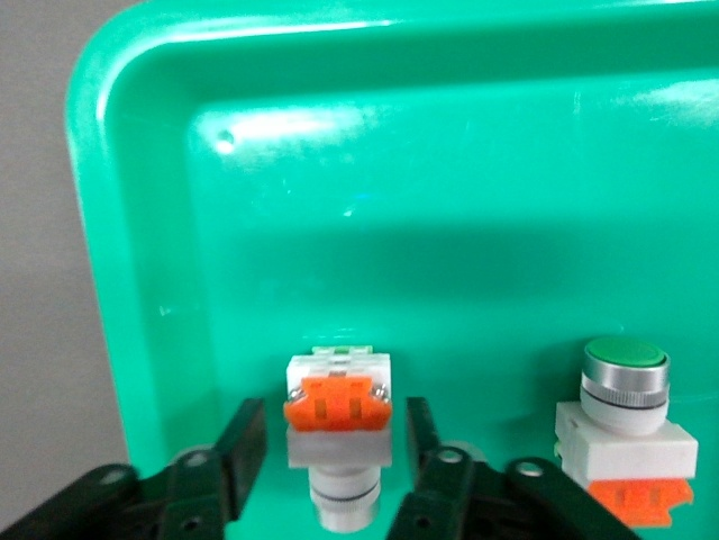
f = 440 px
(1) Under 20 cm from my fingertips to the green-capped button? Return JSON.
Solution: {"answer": true}
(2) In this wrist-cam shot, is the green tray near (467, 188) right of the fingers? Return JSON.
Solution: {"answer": true}
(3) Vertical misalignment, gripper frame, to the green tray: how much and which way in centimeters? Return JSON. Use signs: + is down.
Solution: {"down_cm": -9.4}
